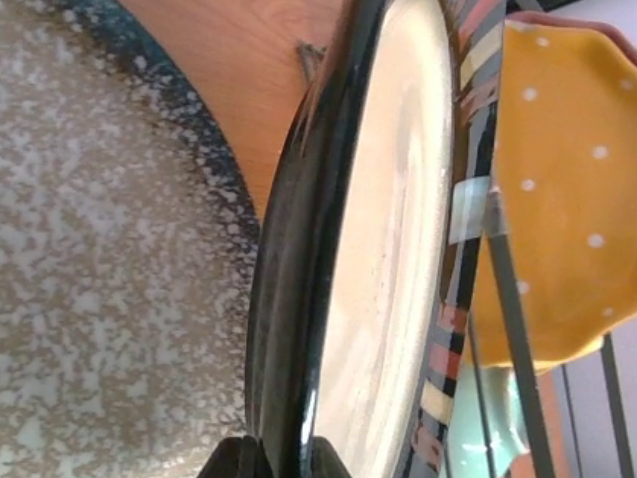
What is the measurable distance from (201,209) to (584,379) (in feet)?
2.474

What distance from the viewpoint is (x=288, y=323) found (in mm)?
81

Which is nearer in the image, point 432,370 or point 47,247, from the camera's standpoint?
point 47,247

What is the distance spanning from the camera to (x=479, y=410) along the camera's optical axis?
1.155ft

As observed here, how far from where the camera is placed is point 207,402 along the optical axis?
0.247 metres

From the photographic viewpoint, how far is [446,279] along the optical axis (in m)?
0.243

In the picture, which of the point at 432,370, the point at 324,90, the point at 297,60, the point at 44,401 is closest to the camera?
the point at 324,90

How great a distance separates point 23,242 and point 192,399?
0.095m

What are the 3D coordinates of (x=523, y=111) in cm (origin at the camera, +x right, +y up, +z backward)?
(11.4, 7.1, -34.3)

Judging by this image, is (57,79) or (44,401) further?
(57,79)

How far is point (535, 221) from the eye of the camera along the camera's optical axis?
342 mm

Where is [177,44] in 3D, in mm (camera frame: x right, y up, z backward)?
(-69, 95, -288)

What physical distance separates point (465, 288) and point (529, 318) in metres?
0.107

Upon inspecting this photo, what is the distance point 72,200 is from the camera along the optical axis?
0.680ft

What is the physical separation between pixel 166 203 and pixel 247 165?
79 mm

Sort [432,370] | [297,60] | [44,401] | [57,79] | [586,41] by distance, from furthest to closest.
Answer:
[297,60]
[586,41]
[432,370]
[57,79]
[44,401]

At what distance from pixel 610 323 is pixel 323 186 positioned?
290 millimetres

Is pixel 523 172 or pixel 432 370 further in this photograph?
pixel 523 172

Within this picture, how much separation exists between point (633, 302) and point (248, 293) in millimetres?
199

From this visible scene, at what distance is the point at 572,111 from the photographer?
0.335 meters

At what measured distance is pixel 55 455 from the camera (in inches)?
7.21

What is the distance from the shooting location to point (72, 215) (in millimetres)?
206

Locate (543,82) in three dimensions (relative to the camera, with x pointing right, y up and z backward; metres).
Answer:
(0.123, 0.085, -0.340)
